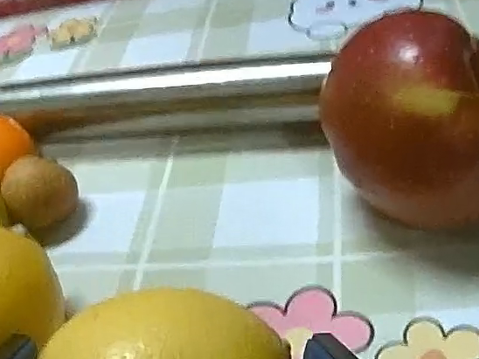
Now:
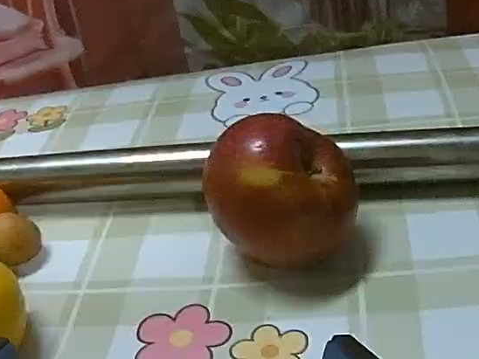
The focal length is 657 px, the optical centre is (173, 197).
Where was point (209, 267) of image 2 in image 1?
[323, 230]
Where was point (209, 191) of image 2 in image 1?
[329, 121]
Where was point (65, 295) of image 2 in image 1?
[119, 272]
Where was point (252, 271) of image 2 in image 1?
[384, 235]
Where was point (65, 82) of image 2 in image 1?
out of view
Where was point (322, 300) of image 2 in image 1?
out of view
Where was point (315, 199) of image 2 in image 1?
out of view
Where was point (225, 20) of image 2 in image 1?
out of view
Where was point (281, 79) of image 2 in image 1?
out of view
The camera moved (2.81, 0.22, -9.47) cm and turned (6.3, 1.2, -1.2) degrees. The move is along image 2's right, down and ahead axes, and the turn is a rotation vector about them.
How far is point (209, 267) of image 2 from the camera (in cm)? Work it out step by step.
Match in image 1: (323, 230)
Lens distortion: small
Corrected for the turn = (323, 230) rotated by (-6.3, -1.2, 1.2) degrees = (309, 306)
Shift in x = 309 − 209 = 100 px
Pixels from centre = 309 − 173 = 136 px
Depth = (focal length × move right − pixels from centre × move ahead) ÷ shift = (657 × 2.81 − 136 × (-9.47)) ÷ 100 = (1846.17 − (-1287.92)) ÷ 100 = 3134.09 ÷ 100 = 31.3 cm
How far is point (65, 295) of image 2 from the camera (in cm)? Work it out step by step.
Match in image 1: (119, 272)
Lens distortion: small
Corrected for the turn = (119, 272) rotated by (-6.3, -1.2, 1.2) degrees = (102, 345)
Shift in y = 345 − 295 = 50 px
Pixels from centre = 345 − 197 = 148 px
Depth = (focal length × move down − pixels from centre × move ahead) ÷ shift = (657 × 0.22 − 148 × (-9.47)) ÷ 50 = (144.54 − (-1401.56)) ÷ 50 = 1546.1 ÷ 50 = 30.9 cm
